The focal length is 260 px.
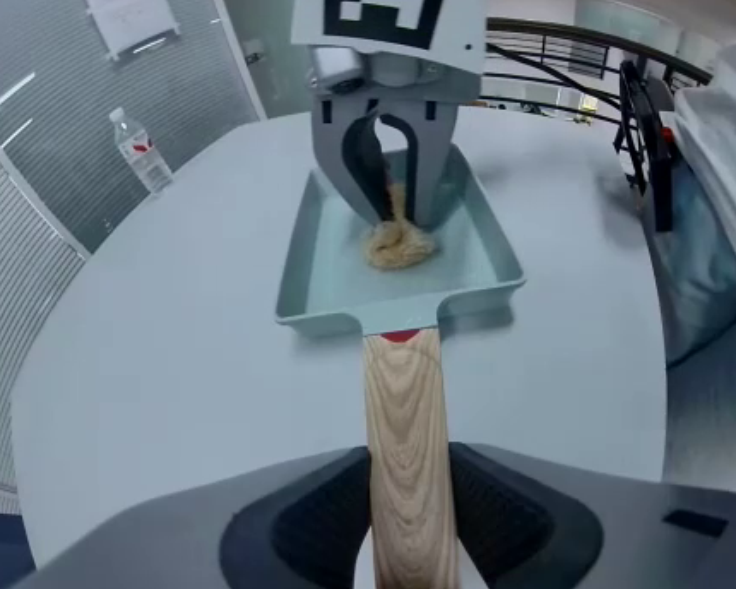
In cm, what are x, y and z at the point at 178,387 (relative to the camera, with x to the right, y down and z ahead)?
(-16.2, 7.4, 19.0)

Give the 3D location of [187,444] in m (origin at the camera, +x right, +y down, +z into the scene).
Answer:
(-0.138, 0.106, 0.157)

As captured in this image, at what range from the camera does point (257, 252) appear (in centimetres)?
26.6

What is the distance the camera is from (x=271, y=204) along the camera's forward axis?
31.6cm

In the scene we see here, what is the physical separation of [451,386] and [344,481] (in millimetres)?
91

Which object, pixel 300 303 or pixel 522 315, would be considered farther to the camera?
pixel 300 303

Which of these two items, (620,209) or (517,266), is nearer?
(517,266)

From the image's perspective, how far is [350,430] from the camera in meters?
0.140

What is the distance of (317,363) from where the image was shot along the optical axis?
174 millimetres

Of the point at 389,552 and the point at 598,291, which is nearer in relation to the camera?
the point at 389,552

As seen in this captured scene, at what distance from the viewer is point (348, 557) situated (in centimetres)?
6.5

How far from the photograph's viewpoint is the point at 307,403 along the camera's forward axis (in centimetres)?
15.8

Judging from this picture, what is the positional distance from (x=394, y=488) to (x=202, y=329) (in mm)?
215

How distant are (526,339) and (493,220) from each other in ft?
0.298

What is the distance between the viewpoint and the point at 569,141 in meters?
0.288

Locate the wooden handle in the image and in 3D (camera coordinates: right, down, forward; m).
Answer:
[401,432], at (0.013, 0.056, 0.096)

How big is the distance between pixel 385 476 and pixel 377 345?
0.193 ft

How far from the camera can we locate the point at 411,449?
0.091 m
